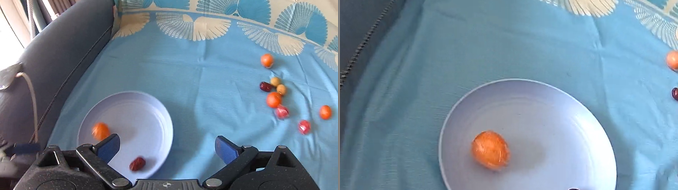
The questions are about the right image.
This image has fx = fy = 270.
Estimate the orange fruit located at (490, 150)'s real width, not how big it looks in the image. Measure in cm. Reply in plain English. -> The breadth of the orange fruit located at (490, 150) is about 4.2cm.
how far away is the orange fruit located at (490, 150) from the camera in this shot
Measure in cm. Reply in plain English. -> Along the camera's viewing axis, the orange fruit located at (490, 150) is 27.0cm out.
which is deeper the blue cloth located at (487, 34) or the pale lilac plate located at (525, 107)
Reply in plain English. -> Between the blue cloth located at (487, 34) and the pale lilac plate located at (525, 107), the object deeper in the scene is the blue cloth.
